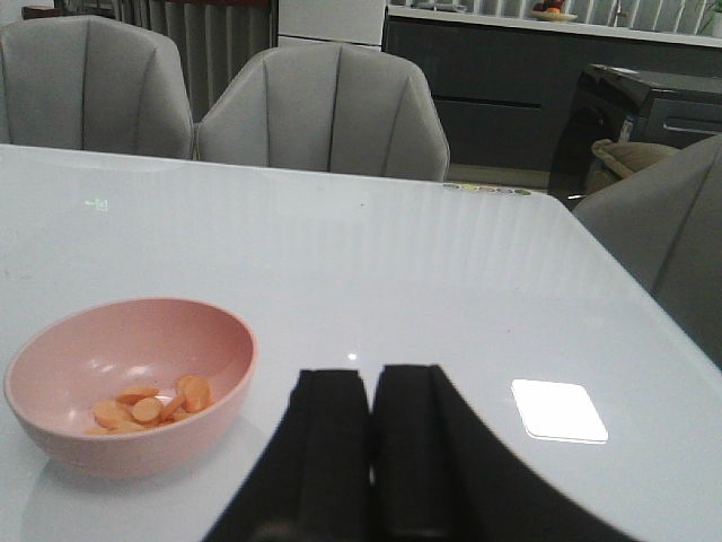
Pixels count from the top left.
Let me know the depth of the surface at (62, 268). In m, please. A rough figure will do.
about 0.53 meters
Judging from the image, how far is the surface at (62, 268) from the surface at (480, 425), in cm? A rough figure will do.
about 53 centimeters
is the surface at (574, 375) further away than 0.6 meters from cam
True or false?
false
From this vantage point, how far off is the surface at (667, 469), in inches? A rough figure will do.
about 14 inches
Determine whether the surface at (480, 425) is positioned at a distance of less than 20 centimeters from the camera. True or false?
true
